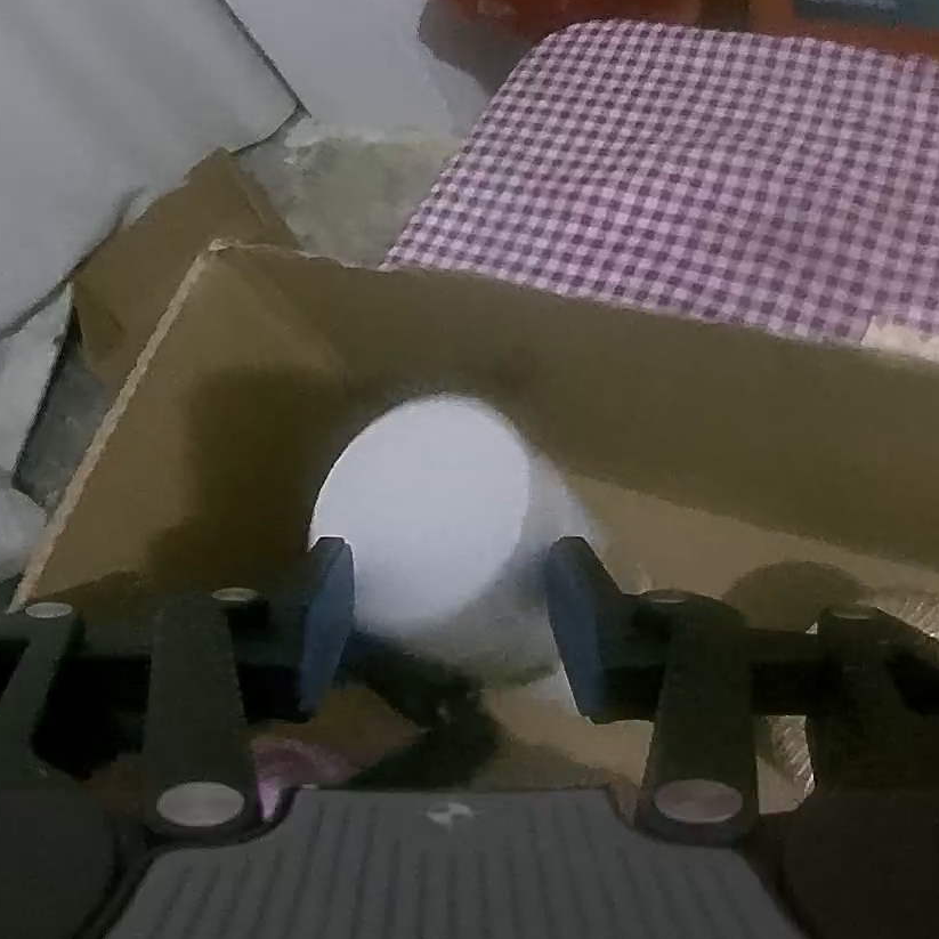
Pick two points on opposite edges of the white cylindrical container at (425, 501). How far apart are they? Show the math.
True span ≈ 4.7 cm
Edge pixels: (407, 653), (505, 419)
Apparent span = sqrt((505 - 407)^2 + (653 - 419)^2) = 254 px
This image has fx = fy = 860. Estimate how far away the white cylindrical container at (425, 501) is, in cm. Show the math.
Distance from the camera = focal length * true span / apparent span = 860 * 4.7 / 254 = 15.9 cm
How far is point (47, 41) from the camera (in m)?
0.92
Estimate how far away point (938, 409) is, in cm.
14.1
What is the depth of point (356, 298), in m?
0.23
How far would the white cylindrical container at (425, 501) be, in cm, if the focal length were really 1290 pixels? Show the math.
Distance from the camera = focal length * true span / apparent span = 1290 * 4.7 / 254 = 23.9 cm
